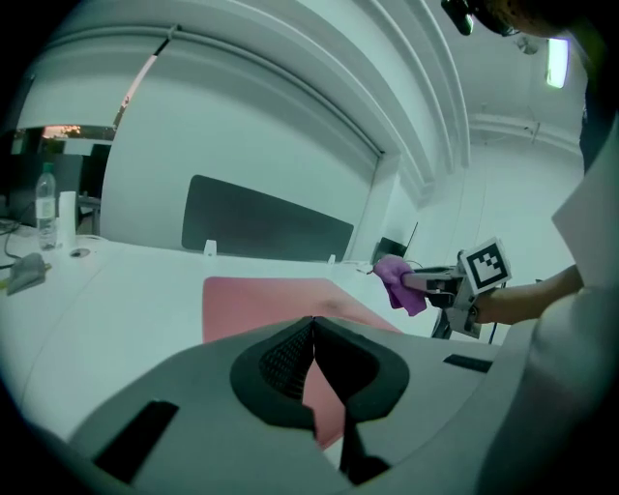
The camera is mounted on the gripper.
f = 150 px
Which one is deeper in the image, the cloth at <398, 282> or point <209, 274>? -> Point <209, 274>
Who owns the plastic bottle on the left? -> I can't tell from the picture.
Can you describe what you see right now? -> I see a white table with a pink mat on it, a dark panel standing along its back edge, a bottle to the left, and someone's arm on the right with a gripper device holding a purple cloth.
